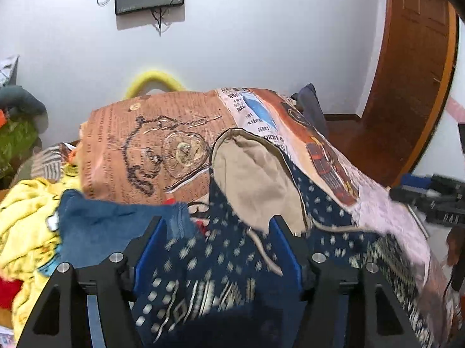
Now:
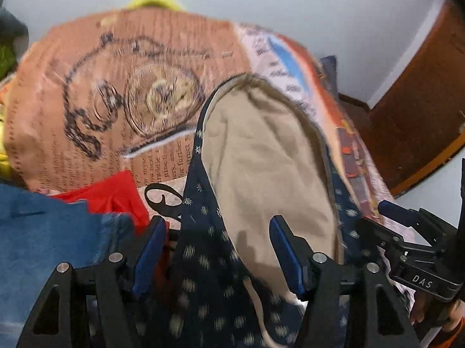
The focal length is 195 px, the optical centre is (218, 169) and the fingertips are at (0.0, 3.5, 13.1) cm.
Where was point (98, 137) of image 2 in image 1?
[150, 181]
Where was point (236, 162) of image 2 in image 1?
[233, 177]
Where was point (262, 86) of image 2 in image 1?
[241, 133]
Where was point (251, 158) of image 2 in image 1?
[241, 173]
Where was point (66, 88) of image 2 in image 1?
[125, 153]
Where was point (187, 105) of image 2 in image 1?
[200, 155]
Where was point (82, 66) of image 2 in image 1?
[131, 140]
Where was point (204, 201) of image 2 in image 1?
[220, 201]
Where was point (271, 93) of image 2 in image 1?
[247, 136]
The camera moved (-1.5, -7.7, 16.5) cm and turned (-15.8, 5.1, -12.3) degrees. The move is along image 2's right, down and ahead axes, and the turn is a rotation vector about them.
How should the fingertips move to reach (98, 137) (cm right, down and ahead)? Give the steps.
In image 1: (150, 181)
Lens distortion: too large to triangulate
Estimated depth ≈ 22.5 cm
Right of the camera ≈ -16.2 cm
Down from the camera ≈ -4.3 cm
From the fingertips = (right, down, depth) - fingertips = (-16.2, -4.3, 22.5) - (0.0, 3.5, 13.1) = (-16.2, -7.8, 9.4) cm
Between the fingers? no
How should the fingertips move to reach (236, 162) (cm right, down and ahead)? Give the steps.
In image 1: (233, 177)
Lens distortion: small
Without the rotation = (233, 177) rotated by (15.8, -5.1, 12.3) degrees = (220, 124)
Disparity in y = 124 - 162 = -38 px
Pixels from centre = 124 - 169 = -45 px
Depth = (focal length × move down - pixels from centre × move ahead) / disparity = (195 × (-7.7) - (-45) × 16.5) / (-38) = (-1501.5 - (-742.5)) / (-38) = -759 / (-38) = 20.0 cm
Right of the camera = (x - centre x) × depth / focal length = (236 - 218) × 20.0 / 195 = 1.8 cm
Down from the camera = (y - centre y) × depth / focal length = (162 - 169) × 20.0 / 195 = -0.7 cm
From the fingertips = (right, down, depth) - fingertips = (1.8, -0.7, 20.0) - (0.0, 3.5, 13.1) = (1.8, -4.2, 6.9) cm
Between the fingers? no
